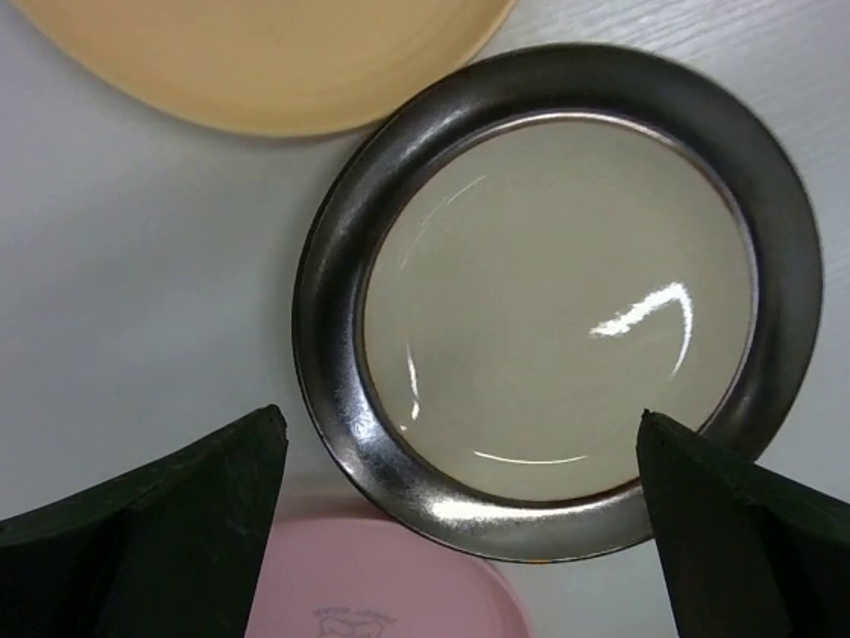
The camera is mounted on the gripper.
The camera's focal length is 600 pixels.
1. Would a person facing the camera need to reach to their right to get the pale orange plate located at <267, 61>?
yes
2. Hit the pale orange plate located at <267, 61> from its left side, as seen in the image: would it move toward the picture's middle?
yes
